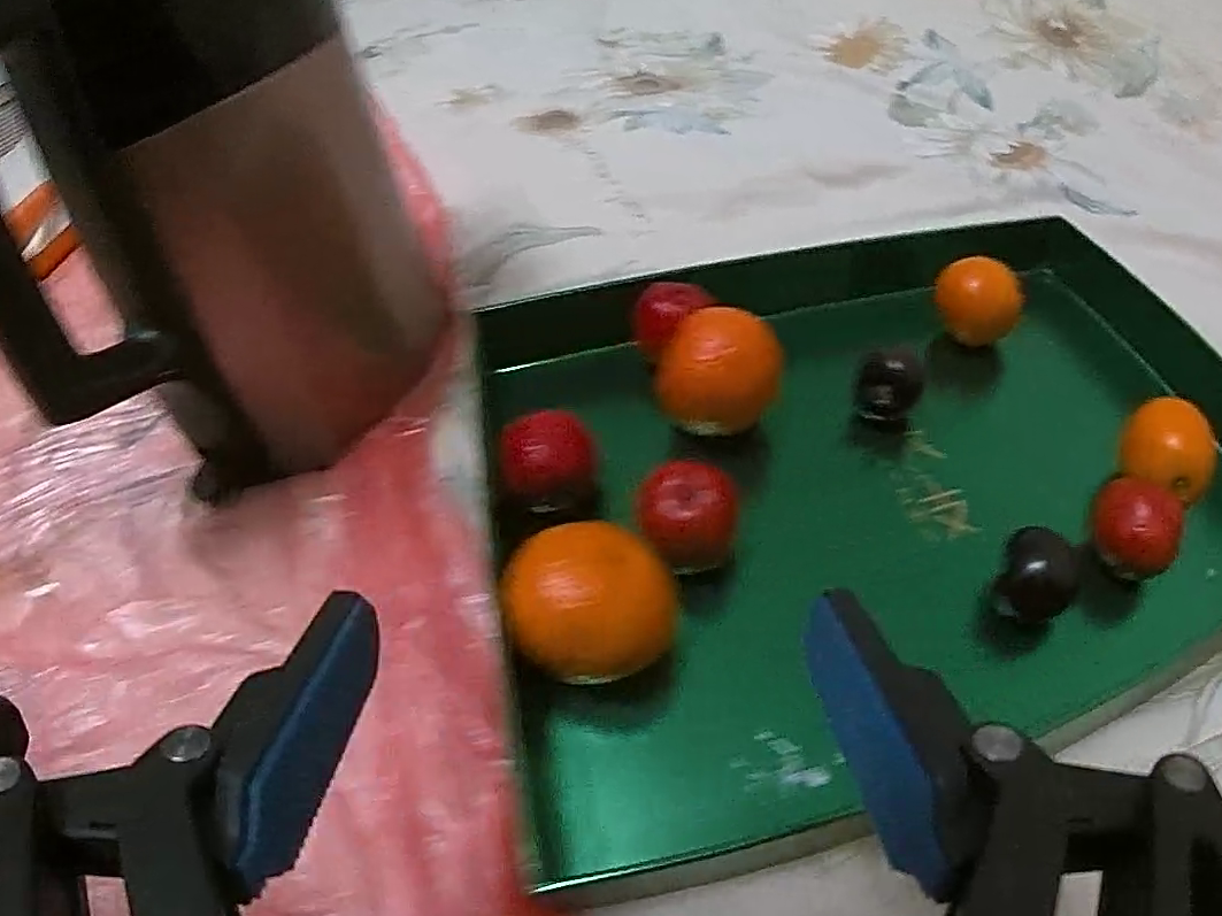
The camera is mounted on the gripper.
Q1. Could you say which is larger in real life, the orange near <589, 597> or the dark fruit near <1036, 582>?
A1. The orange.

Q2. With the wrist camera held in place, toward which side should the dark fruit near <1036, 582> be moved to centre it horizontally in the image?
A2. Left.

Q3. The orange near <589, 597>: which way does the kettle have to move to get there, right or left?
A3. Right.

Q4. In the wrist camera image, does the dark fruit near <1036, 582> need to be moved right or left to be at the green tray near <698, 768>?
A4. Left.

Q5. As the frame is displayed, does the kettle sit down or up from the orange near <589, 597>?
A5. Up.

